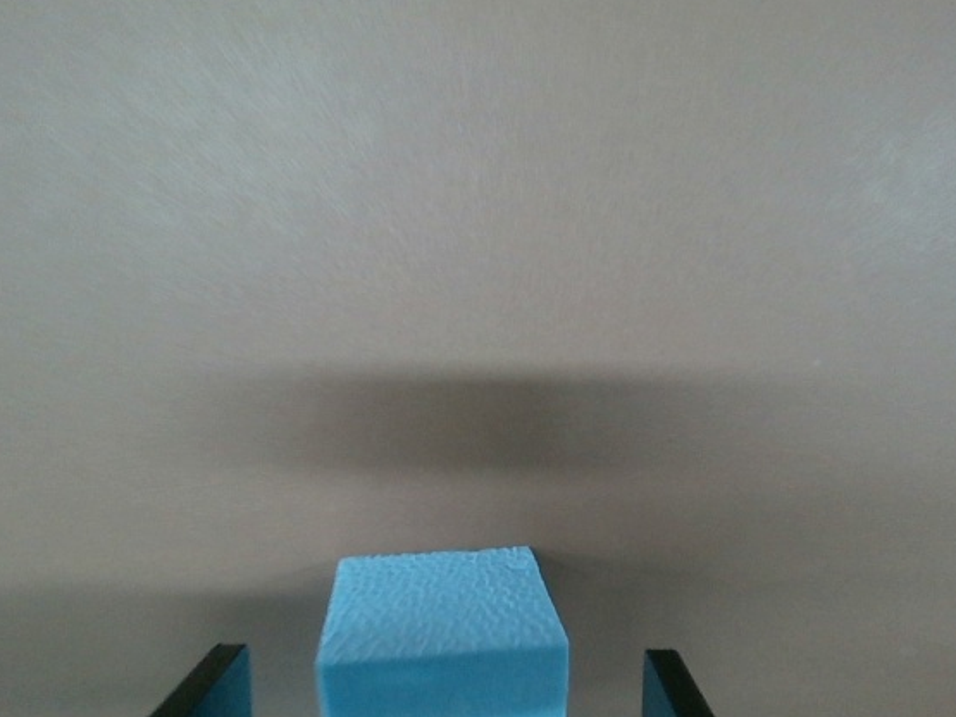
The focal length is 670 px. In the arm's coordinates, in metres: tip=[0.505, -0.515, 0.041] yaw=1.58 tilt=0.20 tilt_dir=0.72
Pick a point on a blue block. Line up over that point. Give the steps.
Blue block: pixel (440, 679)
Spot straight below the gripper: (449, 661)
Gap right in the picture: about -0.002 m
Gap up in the picture: about 0.001 m
Picture right, in the arm's axes = (cos(yaw), sin(yaw)) = (cos(1.58), sin(1.58)) = (-0.009, 1.000)
Picture up, in the arm's axes = (-sin(yaw), cos(yaw)) = (-1.000, -0.009)
Move = gap right * picture right + gap up * picture up = -0.002 * (-0.009, 1.000) + 0.001 * (-1.000, -0.009) = (-0.001, -0.002) m
Goal = tip + move = (0.505, -0.515) + (-0.001, -0.002) = (0.504, -0.517) m
Length of the move = sqrt((-0.001)^2 + (-0.002)^2) = 0.002 m
Lined up to begin with (within 0.02 m)? 0.002 < 0.02, so yes
